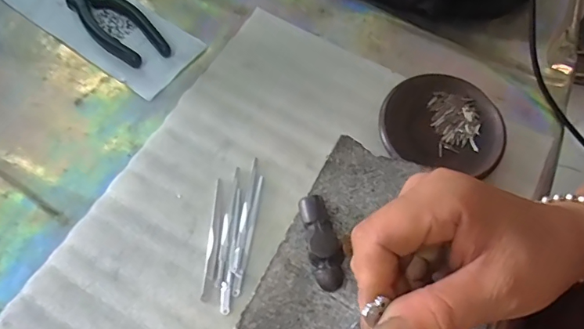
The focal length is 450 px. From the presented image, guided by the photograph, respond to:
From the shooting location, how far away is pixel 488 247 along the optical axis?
188 mm

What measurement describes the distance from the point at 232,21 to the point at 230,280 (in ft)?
0.87

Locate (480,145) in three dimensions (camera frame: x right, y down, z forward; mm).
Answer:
(176, -18, 418)

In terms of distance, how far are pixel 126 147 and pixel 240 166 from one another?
10.4 cm

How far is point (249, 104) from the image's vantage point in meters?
0.43

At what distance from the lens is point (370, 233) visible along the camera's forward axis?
189 millimetres

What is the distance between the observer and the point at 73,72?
446mm

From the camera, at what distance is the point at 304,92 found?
0.44 meters

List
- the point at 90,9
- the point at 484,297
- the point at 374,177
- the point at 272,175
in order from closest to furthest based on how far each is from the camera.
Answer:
the point at 484,297 → the point at 374,177 → the point at 272,175 → the point at 90,9

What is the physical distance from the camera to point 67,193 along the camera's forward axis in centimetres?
39.3

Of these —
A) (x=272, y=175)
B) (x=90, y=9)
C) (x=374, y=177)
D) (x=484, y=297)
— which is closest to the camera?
(x=484, y=297)

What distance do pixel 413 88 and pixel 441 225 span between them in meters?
0.28

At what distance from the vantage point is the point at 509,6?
479 mm

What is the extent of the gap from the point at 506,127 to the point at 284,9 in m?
0.26

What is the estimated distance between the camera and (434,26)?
49.4cm

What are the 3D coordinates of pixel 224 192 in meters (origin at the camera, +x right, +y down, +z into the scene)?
(-0.058, 0.024, 0.393)

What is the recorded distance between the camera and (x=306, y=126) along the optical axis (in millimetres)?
427

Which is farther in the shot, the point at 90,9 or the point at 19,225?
the point at 90,9

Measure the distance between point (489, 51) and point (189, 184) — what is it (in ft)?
1.13

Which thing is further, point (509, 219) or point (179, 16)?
point (179, 16)

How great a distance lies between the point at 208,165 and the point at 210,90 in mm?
78

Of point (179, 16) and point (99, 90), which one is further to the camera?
point (179, 16)

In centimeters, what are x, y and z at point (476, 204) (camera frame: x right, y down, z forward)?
(7.7, 1.7, 18.7)
